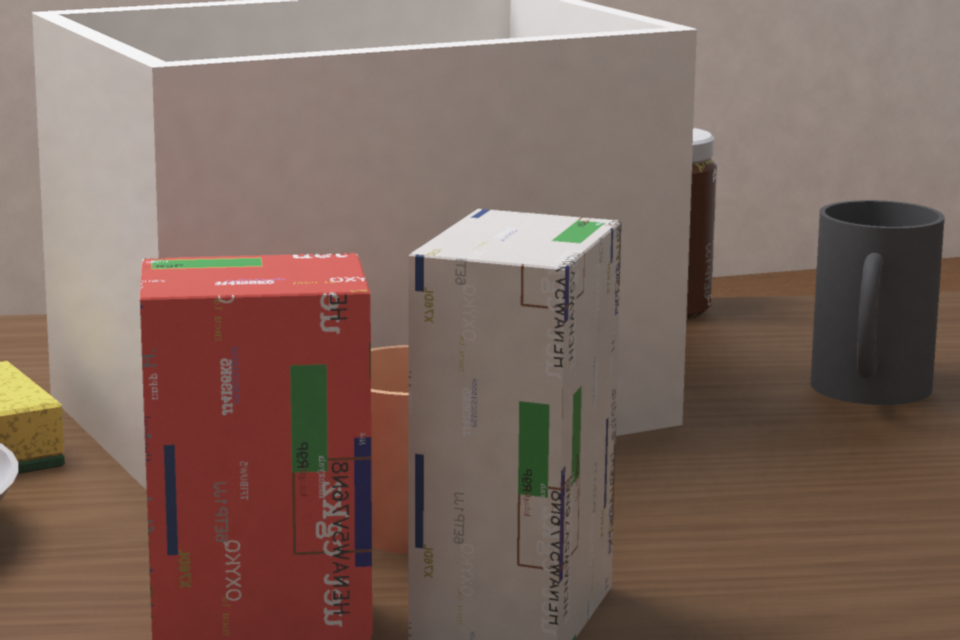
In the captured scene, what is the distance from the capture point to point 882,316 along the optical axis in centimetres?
121.3

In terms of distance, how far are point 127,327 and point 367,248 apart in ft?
0.419

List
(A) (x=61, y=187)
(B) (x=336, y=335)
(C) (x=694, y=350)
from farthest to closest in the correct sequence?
1. (C) (x=694, y=350)
2. (A) (x=61, y=187)
3. (B) (x=336, y=335)

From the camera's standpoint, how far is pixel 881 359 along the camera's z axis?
4.002 feet

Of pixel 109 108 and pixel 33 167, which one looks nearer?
pixel 109 108

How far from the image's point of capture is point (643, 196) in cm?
114.1

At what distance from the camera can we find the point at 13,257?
3.722m

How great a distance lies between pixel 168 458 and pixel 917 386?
532 mm

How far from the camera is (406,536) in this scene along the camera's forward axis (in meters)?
1.003

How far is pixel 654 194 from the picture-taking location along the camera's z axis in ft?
3.752

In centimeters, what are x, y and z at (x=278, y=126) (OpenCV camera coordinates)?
(-9.7, -9.3, 103.4)

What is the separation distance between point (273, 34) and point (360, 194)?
0.653ft

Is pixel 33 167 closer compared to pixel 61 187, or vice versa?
pixel 61 187

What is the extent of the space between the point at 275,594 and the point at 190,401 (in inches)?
3.55

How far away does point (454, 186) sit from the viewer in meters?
1.087

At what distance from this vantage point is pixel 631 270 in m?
1.149

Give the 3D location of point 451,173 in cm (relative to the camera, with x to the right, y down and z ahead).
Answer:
(-1.4, -7.4, 108.4)
